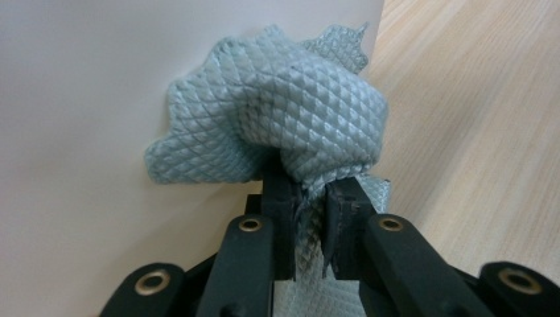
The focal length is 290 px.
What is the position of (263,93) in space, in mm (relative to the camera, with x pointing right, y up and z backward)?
(-5, 18, -78)

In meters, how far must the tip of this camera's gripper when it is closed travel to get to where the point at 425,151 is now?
0.09

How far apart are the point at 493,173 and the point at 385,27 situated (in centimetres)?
13.7

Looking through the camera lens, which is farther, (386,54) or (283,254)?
(386,54)

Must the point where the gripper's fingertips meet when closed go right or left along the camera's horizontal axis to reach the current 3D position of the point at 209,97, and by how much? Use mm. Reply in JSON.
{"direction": "left", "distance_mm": 29}

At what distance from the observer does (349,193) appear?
3.15 inches

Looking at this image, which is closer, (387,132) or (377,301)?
(377,301)

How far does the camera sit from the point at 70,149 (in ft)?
0.22

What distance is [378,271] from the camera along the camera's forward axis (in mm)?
61

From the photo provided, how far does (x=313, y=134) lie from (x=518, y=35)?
0.685 feet

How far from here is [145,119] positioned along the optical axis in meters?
0.07

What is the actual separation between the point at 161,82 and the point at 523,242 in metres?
0.16

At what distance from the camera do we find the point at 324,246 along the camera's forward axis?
87 millimetres

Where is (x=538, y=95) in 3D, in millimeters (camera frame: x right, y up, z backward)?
(152, 37, -168)

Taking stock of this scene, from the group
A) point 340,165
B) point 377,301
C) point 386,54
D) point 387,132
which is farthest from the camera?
point 386,54

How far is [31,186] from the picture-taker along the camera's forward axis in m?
0.07

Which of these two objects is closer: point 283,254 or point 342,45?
point 283,254

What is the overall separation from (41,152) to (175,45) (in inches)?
1.54

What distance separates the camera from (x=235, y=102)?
0.08 meters

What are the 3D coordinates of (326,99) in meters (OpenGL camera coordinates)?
(0.013, 0.016, -0.080)

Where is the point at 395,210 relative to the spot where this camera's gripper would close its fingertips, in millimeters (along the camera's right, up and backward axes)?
(49, -19, -31)

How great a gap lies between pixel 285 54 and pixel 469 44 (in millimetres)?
185

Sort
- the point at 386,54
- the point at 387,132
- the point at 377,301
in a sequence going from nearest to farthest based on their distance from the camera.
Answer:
the point at 377,301
the point at 387,132
the point at 386,54

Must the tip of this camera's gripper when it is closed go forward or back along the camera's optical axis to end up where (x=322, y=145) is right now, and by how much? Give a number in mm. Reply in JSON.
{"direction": "back", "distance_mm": 31}

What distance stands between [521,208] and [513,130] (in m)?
0.05

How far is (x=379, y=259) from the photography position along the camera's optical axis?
0.200 ft

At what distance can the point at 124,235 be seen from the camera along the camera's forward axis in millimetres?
87
